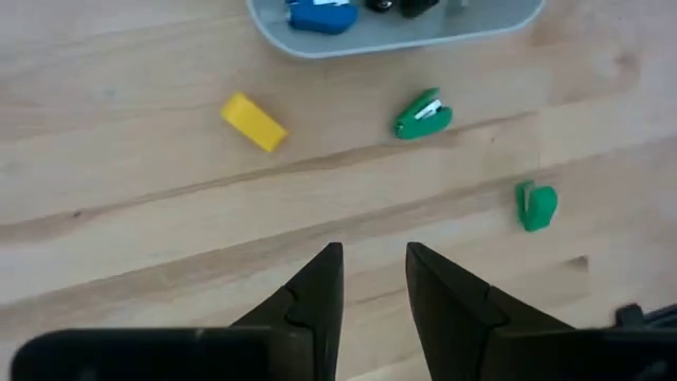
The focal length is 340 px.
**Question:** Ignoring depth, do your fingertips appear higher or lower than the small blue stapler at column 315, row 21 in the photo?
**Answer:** lower

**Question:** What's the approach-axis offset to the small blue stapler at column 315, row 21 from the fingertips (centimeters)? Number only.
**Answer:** 12.0

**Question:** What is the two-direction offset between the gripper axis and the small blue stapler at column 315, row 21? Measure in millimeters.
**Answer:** 25 left; 81 up

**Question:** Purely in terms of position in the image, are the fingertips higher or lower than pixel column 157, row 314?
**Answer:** higher

